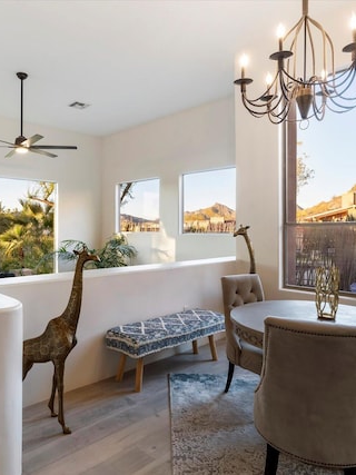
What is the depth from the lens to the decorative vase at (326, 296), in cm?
227.5
